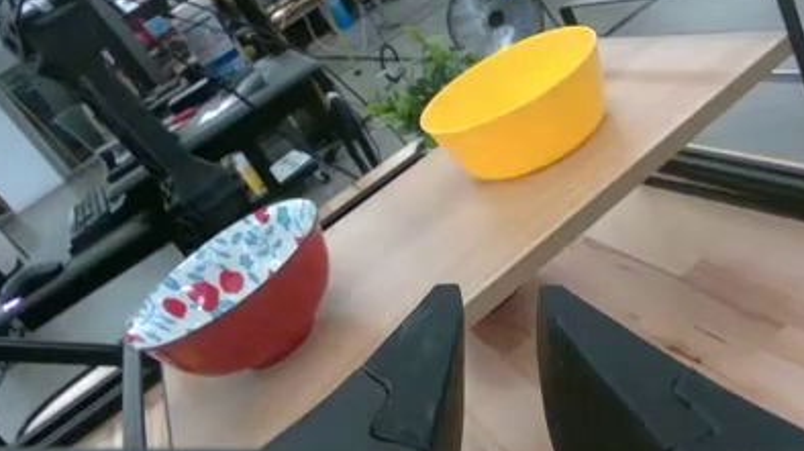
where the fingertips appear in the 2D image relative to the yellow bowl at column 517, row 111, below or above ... below
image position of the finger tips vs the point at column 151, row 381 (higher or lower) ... higher
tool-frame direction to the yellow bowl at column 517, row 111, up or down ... down
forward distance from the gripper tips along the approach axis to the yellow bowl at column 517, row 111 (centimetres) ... 26.0
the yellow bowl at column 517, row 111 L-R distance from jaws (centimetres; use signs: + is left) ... -3.4
